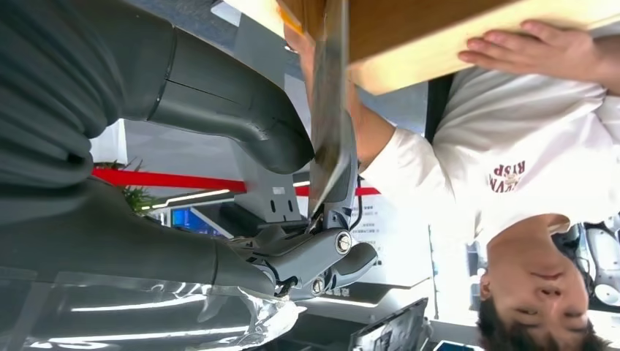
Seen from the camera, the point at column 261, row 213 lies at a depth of 1.3 meters.
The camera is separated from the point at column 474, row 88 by 0.7 meters.
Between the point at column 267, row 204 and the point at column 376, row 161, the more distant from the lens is the point at column 267, row 204.
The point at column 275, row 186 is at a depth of 1.4 meters.
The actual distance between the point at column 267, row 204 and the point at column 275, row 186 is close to 0.1 meters.
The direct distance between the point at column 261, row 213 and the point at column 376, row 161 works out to 0.8 meters.
